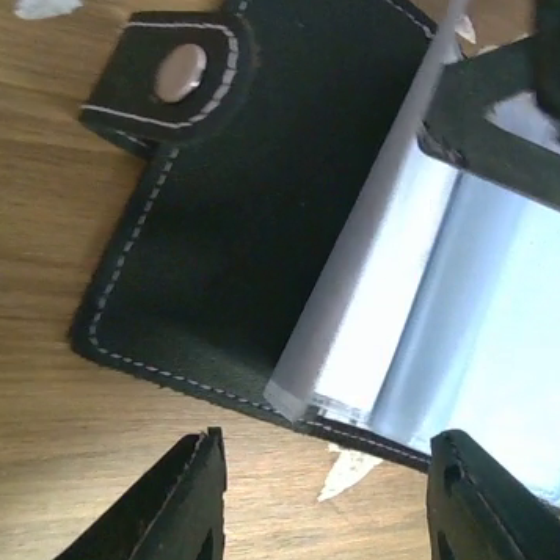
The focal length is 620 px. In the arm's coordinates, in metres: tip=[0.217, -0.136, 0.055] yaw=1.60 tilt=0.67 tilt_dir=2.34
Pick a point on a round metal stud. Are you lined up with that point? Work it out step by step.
Round metal stud: pixel (178, 76)
Where the gripper would land, going straight down: (226, 410)
Offset right in the image: about -0.019 m
Offset up in the image: about 0.062 m
Image right, in the arm's axes = (cos(yaw), sin(yaw)) = (cos(1.60), sin(1.60)) = (-0.029, 1.000)
Image up, in the arm's axes = (-sin(yaw), cos(yaw)) = (-1.000, -0.029)
Move = offset right * image right + offset up * image up = -0.019 * (-0.029, 1.000) + 0.062 * (-1.000, -0.029) = (-0.061, -0.021) m
New position = tip + move = (0.217, -0.136) + (-0.061, -0.021) = (0.156, -0.157) m
Length of the move = sqrt((-0.061)^2 + (-0.021)^2) = 0.065 m
Lined up (within 0.02 m)? 0.065 >= 0.02, so no
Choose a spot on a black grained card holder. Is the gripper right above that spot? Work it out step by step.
Black grained card holder: pixel (262, 157)
Where the gripper would land, going straight down: (226, 410)
Offset right in the image: about 0.009 m
Offset up in the image: about 0.055 m
Image right, in the arm's axes = (cos(yaw), sin(yaw)) = (cos(1.60), sin(1.60)) = (-0.029, 1.000)
Image up, in the arm's axes = (-sin(yaw), cos(yaw)) = (-1.000, -0.029)
Move = offset right * image right + offset up * image up = 0.009 * (-0.029, 1.000) + 0.055 * (-1.000, -0.029) = (-0.055, 0.007) m
New position = tip + move = (0.217, -0.136) + (-0.055, 0.007) = (0.162, -0.129) m
Length of the move = sqrt((-0.055)^2 + 0.007^2) = 0.055 m
Lined up (within 0.02 m)? 0.055 >= 0.02, so no
